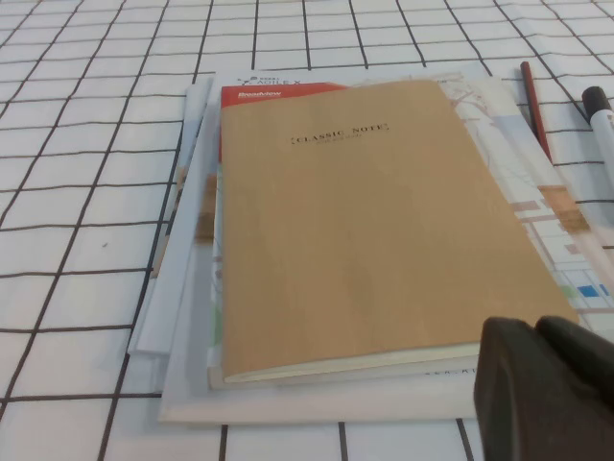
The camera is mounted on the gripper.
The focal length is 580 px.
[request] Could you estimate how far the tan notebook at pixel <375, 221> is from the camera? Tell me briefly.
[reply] Depth: 28.0 cm.
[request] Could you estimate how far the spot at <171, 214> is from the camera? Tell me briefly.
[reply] Depth: 35.0 cm.
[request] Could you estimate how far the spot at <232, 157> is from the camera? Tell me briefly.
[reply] Depth: 33.3 cm.
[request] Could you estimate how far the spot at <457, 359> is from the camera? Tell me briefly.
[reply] Depth: 23.4 cm.
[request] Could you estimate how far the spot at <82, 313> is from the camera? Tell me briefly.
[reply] Depth: 29.5 cm.
